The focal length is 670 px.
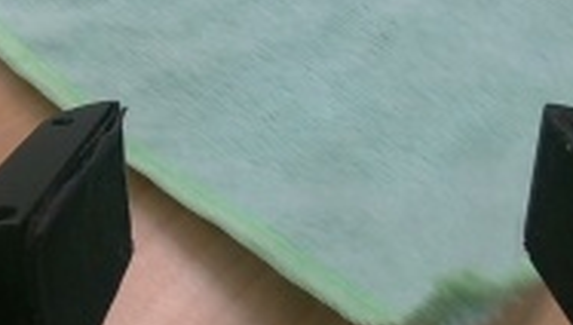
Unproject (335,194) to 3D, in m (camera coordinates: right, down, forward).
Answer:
(0.013, 0.009, 0.181)

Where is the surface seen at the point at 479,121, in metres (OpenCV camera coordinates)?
(0.058, -0.012, 0.199)

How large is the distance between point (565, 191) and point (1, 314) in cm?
7.6

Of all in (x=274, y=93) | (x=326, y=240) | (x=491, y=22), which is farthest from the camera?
(x=491, y=22)

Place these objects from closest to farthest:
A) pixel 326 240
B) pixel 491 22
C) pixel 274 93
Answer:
pixel 326 240 < pixel 274 93 < pixel 491 22

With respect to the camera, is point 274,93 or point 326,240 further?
point 274,93

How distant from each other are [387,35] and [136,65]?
7.9 centimetres

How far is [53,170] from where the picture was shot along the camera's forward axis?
0.274 ft

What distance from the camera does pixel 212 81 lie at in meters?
0.20

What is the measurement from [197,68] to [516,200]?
99mm

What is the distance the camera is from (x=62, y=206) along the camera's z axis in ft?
0.27

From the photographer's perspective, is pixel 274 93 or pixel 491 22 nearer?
pixel 274 93

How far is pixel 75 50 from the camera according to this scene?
195 mm

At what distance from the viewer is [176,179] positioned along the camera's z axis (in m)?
0.18

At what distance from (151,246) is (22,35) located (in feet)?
0.26

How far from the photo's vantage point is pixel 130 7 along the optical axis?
0.675 feet

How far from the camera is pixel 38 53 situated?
192 mm

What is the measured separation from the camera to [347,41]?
8.22 inches

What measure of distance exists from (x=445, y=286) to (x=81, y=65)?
0.390 ft

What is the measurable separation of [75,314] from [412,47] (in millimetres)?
153

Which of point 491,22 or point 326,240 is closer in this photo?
point 326,240

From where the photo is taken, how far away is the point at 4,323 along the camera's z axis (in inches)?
2.96

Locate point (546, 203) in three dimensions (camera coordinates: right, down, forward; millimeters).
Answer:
(39, 6, 101)
